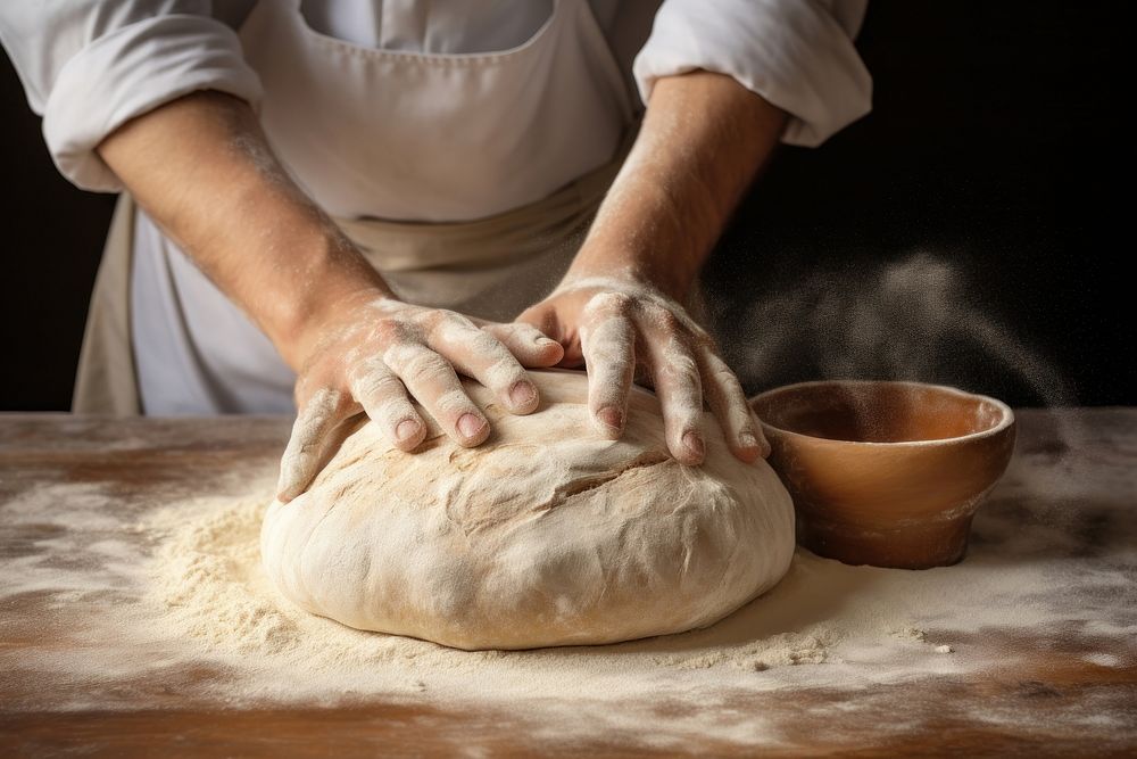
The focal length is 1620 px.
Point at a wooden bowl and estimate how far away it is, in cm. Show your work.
Pixel: (885, 467)
Edge pixels: (771, 453), (996, 480)
Apparent span = √((996 − 771)² + (480 − 453)²) = 227 px
Physical span ≈ 16.1 cm
Depth = focal length × physical span / apparent span = 1620 × 16.1 / 227 = 114.9 cm
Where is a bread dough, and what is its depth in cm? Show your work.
Pixel: (533, 530)
Edge pixels: (260, 539), (793, 521)
Apparent span = √((793 − 260)² + (539 − 521)²) = 533 px
Physical span ≈ 34.6 cm
Depth = focal length × physical span / apparent span = 1620 × 34.6 / 533 = 105.2 cm
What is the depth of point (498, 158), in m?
1.543
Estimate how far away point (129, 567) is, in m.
1.194
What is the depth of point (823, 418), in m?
1.248
